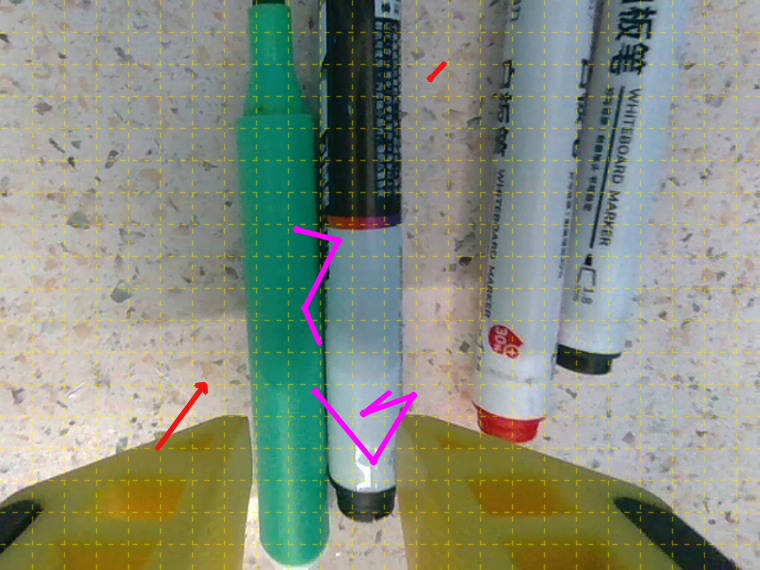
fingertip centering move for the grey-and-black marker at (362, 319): 0.8 centimetres right, 1.2 centimetres up
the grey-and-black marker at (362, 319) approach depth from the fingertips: 1.9 centimetres
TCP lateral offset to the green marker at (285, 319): 0.7 centimetres left
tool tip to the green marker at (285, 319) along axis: 1.9 centimetres
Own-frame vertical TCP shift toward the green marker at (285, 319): up
